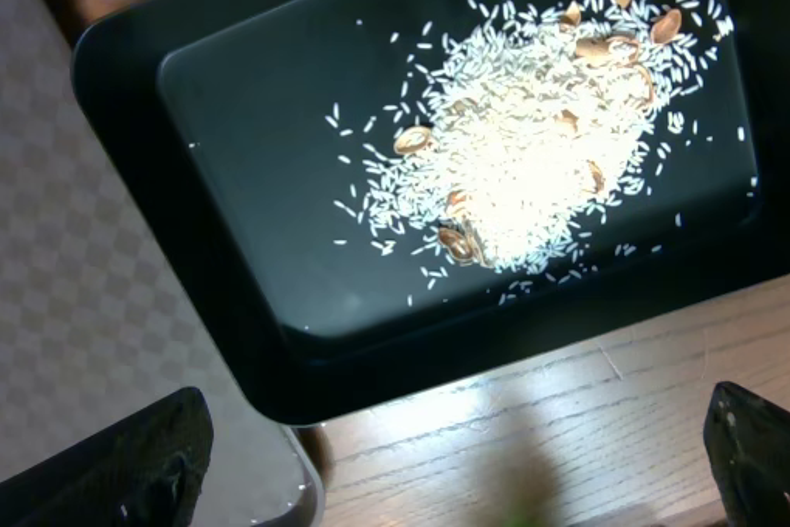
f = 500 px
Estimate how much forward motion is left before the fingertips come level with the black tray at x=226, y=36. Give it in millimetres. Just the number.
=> 166
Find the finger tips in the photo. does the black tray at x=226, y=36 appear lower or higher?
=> higher
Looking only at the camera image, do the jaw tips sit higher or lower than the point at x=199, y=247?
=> lower
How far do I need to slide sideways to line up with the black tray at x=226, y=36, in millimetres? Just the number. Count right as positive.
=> -98
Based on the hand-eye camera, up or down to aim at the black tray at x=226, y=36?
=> up
